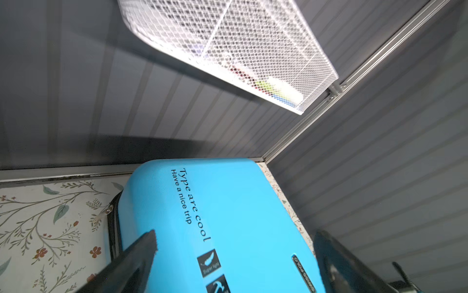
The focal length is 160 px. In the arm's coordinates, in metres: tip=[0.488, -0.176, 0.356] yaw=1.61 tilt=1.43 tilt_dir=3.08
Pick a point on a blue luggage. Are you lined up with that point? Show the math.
Blue luggage: at (231, 243)
Going straight down, the gripper lands: below the image
Error right in the image ≈ 0.082 m
Error up in the image ≈ 0.065 m
Image right, in the arm's axes = (cos(yaw), sin(yaw)) = (cos(1.61), sin(1.61)) = (-0.039, 0.999)
Image up, in the arm's axes = (-sin(yaw), cos(yaw)) = (-0.999, -0.039)
Move = error right * image right + error up * image up = 0.082 * (-0.039, 0.999) + 0.065 * (-0.999, -0.039) = (-0.068, 0.079) m
Target = tip + move = (0.488, -0.176) + (-0.068, 0.079) = (0.420, -0.097) m
Distance to move = sqrt((-0.068)^2 + 0.079^2) = 0.104 m
Lined up (within 0.02 m)? 0.104 >= 0.02, so no
